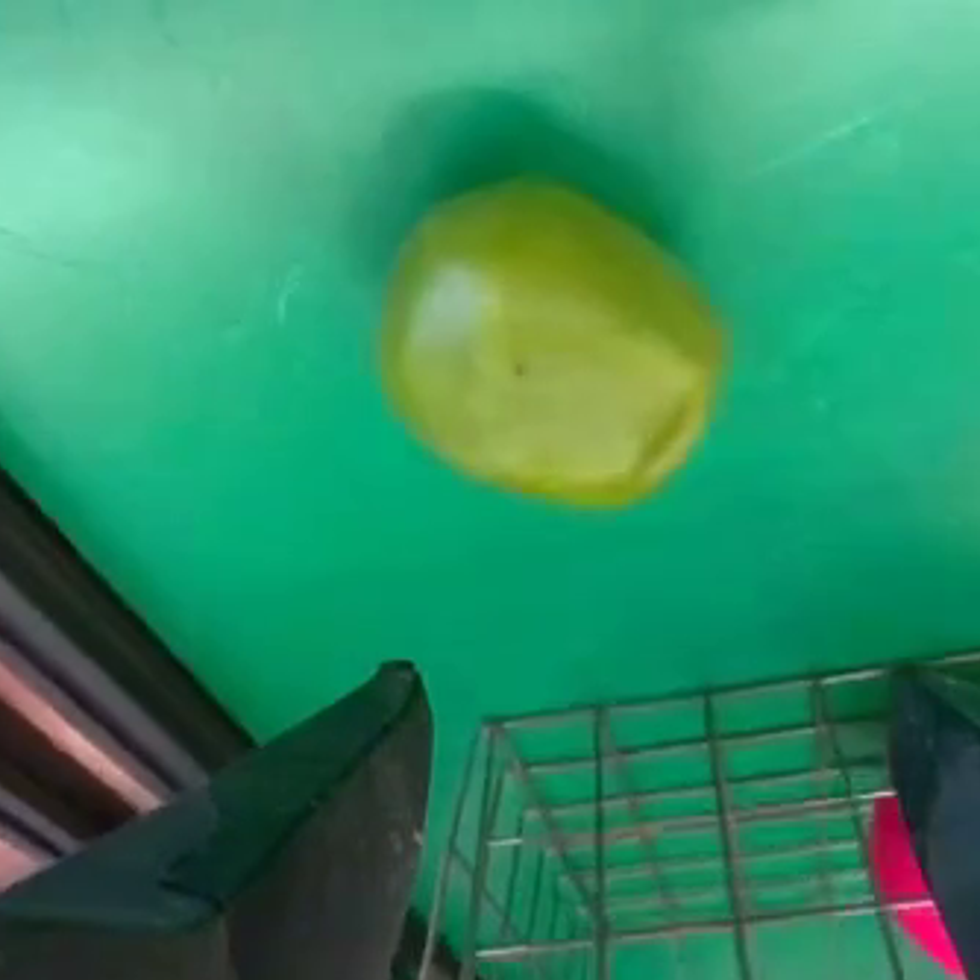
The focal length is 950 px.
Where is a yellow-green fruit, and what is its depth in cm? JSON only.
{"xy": [553, 341], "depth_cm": 12.5}
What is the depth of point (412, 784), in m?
0.10
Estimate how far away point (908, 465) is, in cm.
19.5
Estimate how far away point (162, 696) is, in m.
0.23
